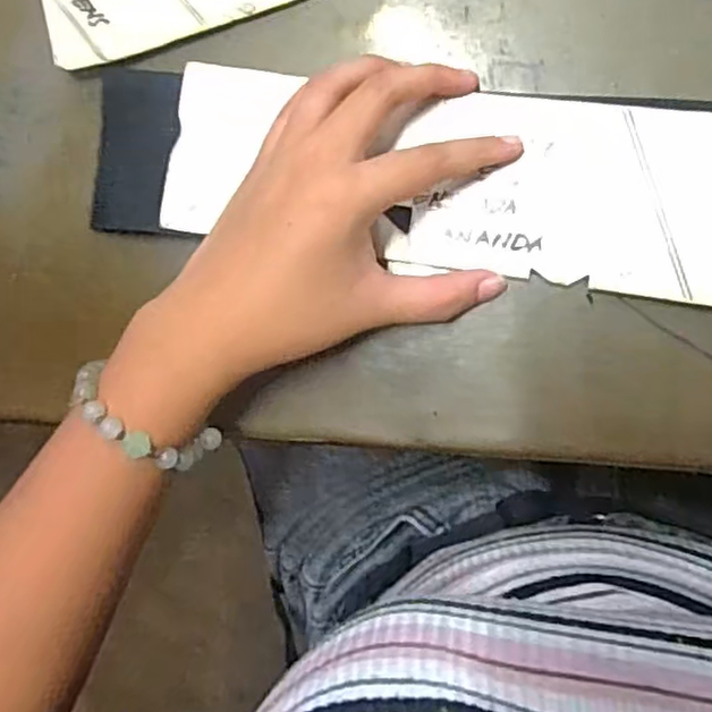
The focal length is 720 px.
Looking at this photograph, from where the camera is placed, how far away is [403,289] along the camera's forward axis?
0.284 m

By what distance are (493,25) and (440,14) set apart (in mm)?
24

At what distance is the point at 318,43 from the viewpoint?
0.306 m

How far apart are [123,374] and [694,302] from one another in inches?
8.84

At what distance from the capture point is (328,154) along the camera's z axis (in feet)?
0.880

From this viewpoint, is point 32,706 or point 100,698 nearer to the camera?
point 32,706

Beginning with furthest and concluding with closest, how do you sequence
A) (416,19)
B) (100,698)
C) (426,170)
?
(100,698) > (416,19) > (426,170)

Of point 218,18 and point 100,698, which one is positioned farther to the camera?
point 100,698

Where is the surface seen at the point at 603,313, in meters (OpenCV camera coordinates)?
(0.103, -0.021, 0.298)

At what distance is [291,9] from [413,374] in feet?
0.571

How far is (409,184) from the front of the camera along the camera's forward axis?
0.267m

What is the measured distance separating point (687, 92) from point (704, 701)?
0.712ft

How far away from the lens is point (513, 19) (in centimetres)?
29.4

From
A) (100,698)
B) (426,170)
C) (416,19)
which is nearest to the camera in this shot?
(426,170)

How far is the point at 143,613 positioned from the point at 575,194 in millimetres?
1072

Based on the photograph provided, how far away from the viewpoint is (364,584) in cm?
45.7

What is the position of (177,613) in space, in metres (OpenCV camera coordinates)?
(-0.270, 0.372, 1.197)

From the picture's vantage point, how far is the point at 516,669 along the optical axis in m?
0.227

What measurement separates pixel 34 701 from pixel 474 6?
0.331 meters

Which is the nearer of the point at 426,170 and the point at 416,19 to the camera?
the point at 426,170

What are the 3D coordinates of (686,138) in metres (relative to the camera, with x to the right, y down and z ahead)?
(0.133, -0.090, 0.277)

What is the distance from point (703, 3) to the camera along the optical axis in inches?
10.97

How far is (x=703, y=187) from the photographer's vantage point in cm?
27.8
